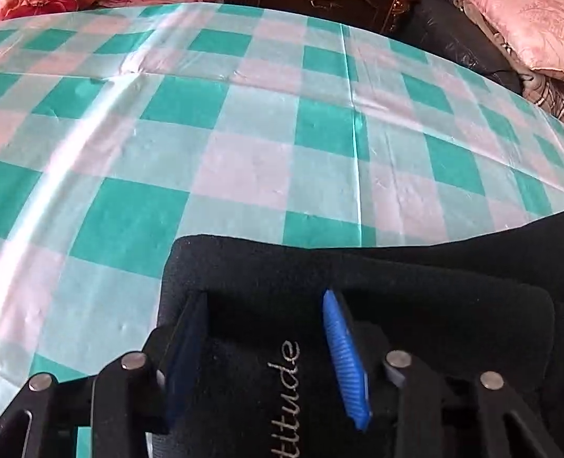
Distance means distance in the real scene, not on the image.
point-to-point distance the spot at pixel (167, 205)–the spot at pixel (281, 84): 14.7 centimeters.
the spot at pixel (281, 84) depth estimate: 25.1 centimeters.
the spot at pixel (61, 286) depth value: 13.8 centimeters.
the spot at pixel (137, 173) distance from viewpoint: 17.9 centimeters.
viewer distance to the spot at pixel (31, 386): 5.9 centimeters.
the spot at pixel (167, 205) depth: 17.2 centimeters.
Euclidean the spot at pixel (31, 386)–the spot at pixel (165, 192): 13.3 centimeters.
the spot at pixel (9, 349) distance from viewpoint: 11.4 centimeters.
